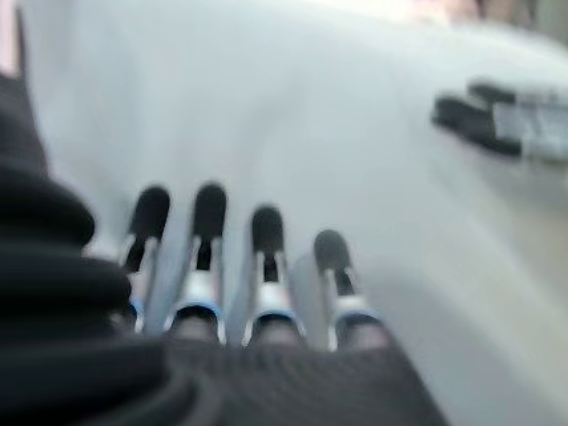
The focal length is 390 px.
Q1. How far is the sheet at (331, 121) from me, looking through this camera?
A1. ~0.211 metres

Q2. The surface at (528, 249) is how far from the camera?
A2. ~0.207 metres

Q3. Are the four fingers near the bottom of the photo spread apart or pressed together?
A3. They are spread apart, with gaps between their tips.

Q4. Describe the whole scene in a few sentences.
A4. A blurry view looks past a dark, ribbed part toward a row of black-tipped mechanical fingers. Behind them is a broad, pale surface, and more black-tipped fingers show at the right edge. The background at the top is too blurred to make out clearly.

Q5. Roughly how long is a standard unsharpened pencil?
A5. A standard unsharpened pencil is about 19 centimetres long.

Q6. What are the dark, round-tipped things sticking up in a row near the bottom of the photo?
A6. They look like the black-tipped fingers of a robotic hand or gripper.

